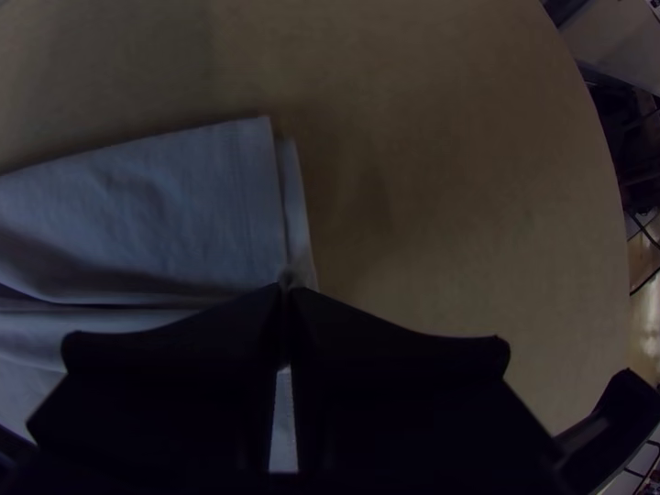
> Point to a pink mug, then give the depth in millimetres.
Pink mug not visible.
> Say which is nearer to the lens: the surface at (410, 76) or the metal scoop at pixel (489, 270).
Metal scoop not found.
